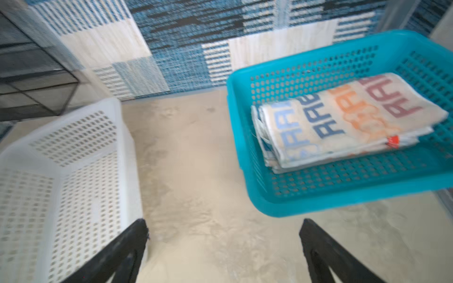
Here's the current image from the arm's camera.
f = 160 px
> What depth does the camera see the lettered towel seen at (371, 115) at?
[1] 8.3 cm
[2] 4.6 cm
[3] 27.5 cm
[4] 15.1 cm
[3] 27.5 cm
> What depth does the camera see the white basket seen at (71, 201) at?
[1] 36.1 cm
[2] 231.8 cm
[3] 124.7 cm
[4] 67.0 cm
[1] 36.1 cm
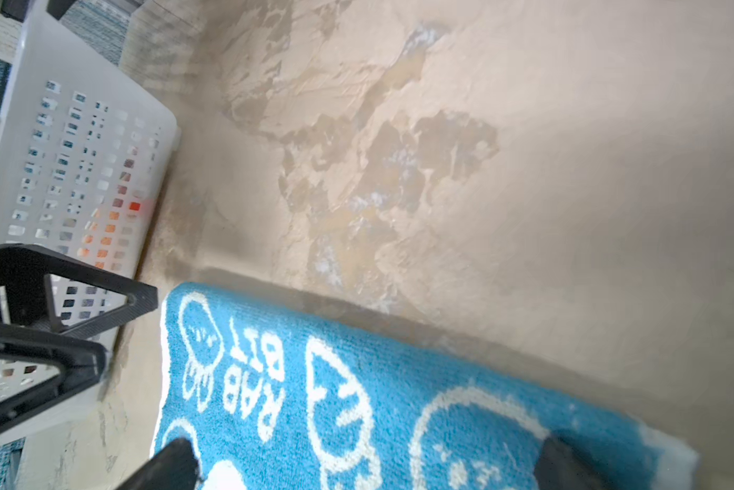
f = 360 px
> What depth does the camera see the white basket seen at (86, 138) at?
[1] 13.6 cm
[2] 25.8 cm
[2] 25.8 cm
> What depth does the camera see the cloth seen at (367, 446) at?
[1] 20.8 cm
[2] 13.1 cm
[2] 13.1 cm
